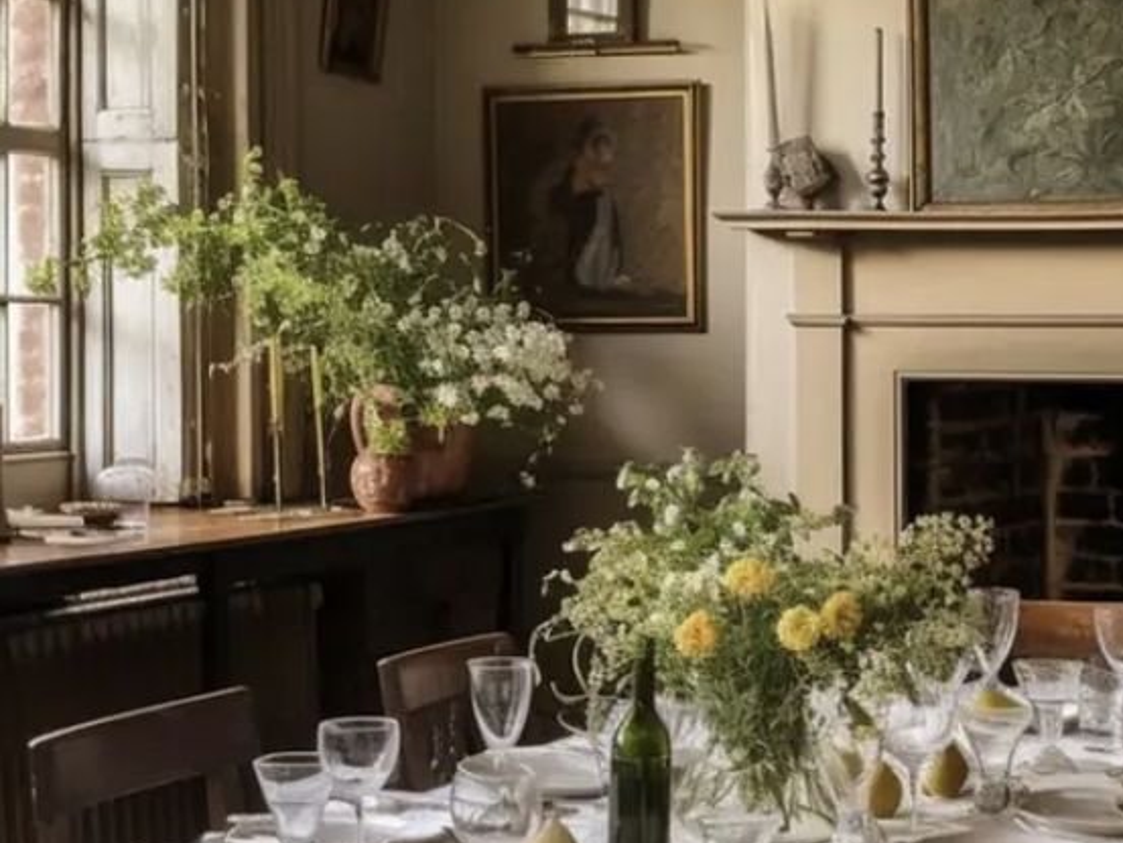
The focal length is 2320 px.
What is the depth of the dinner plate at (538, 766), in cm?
295.9
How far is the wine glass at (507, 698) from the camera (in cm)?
266.8
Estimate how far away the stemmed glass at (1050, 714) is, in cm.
313.5
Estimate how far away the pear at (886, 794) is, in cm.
271.3
